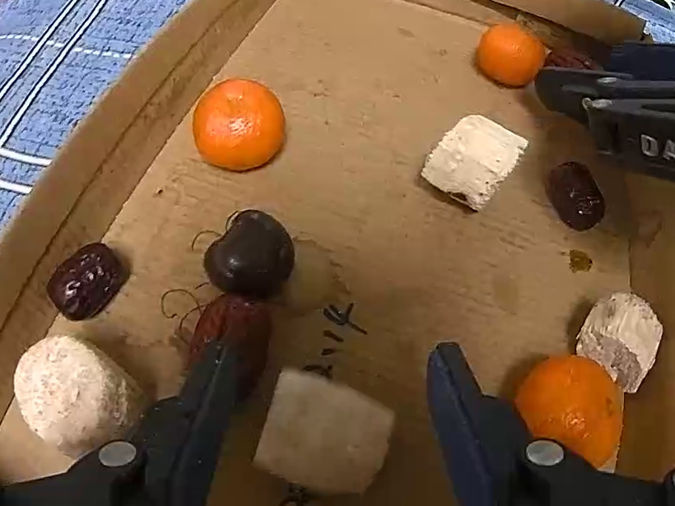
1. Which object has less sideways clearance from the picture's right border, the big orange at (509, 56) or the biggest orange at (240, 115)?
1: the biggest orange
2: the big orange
2
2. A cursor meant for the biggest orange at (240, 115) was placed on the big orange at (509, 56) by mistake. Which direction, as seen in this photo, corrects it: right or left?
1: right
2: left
2
